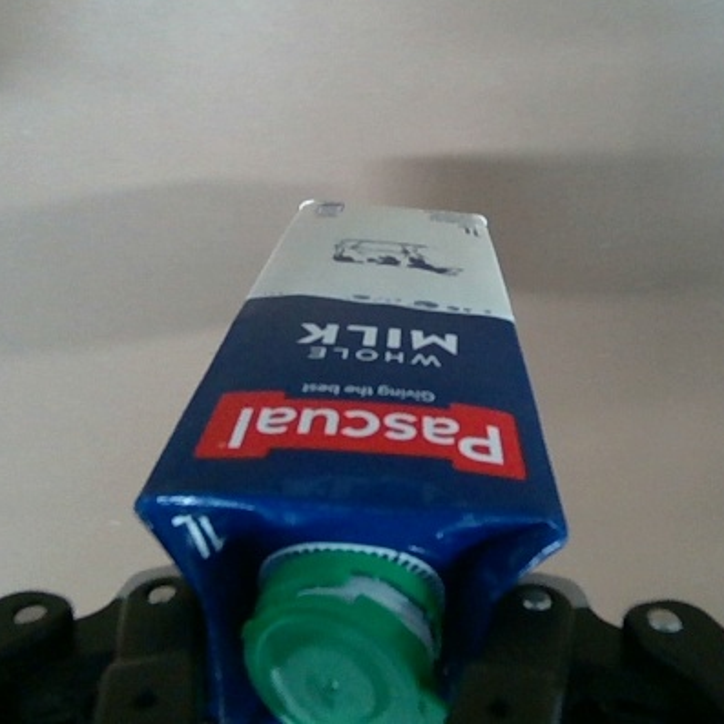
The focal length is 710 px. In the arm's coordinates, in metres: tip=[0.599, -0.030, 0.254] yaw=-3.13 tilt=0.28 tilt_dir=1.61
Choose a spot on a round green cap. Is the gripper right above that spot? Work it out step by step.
Round green cap: at (343, 651)
Spot straight below the gripper: (383, 239)
Gap right in the picture ≈ 0.000 m
Gap up in the picture ≈ 0.029 m (measured parallel to the ground, though from here the point appears below the landing spot)
Picture right, in the arm's axes = (cos(yaw), sin(yaw)) = (cos(-3.13), sin(-3.13)) = (-1.000, -0.012)
Picture up, in the arm's axes = (-sin(yaw), cos(yaw)) = (0.012, -1.000)
Move = gap right × picture right + gap up × picture up = 0.000 × (-1.000, -0.012) + 0.029 × (0.012, -1.000) = (0.000, -0.029) m
Target = tip + move = (0.599, -0.030) + (0.000, -0.029) = (0.599, -0.059) m
Distance to move = √(0.000² + (-0.029)²) = 0.029 m
Lined up (within 0.02 m)? 0.029 ≥ 0.02, so no
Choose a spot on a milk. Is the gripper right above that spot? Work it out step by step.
Milk: at (365, 433)
Spot straight below the gripper: (383, 239)
Gap right in the picture ≈ 0.004 m
Gap up in the picture ≈ 0.050 m (measured parallel to the ground, though from here the point appears below the landing spot)
Picture right, in the arm's axes = (cos(yaw), sin(yaw)) = (cos(-3.13), sin(-3.13)) = (-1.000, -0.012)
Picture up, in the arm's axes = (-sin(yaw), cos(yaw)) = (0.012, -1.000)
Move = gap right × picture right + gap up × picture up = 0.004 × (-1.000, -0.012) + 0.050 × (0.012, -1.000) = (-0.003, -0.050) m
Target = tip + move = (0.599, -0.030) + (-0.003, -0.050) = (0.596, -0.080) m
Distance to move = √((-0.003)² + (-0.050)²) = 0.050 m
Lined up (within 0.02 m)? 0.050 ≥ 0.02, so no
